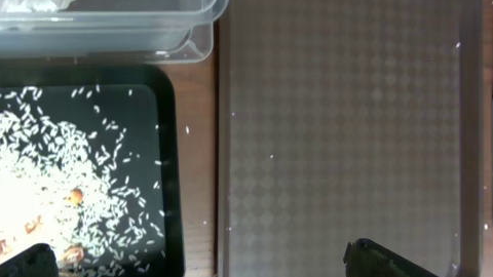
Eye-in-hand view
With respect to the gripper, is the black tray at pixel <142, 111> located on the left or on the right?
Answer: left
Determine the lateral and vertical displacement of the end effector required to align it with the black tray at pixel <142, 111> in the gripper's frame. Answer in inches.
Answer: 1.9 left, 1.3 down
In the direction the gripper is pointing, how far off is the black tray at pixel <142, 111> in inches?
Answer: 8.1
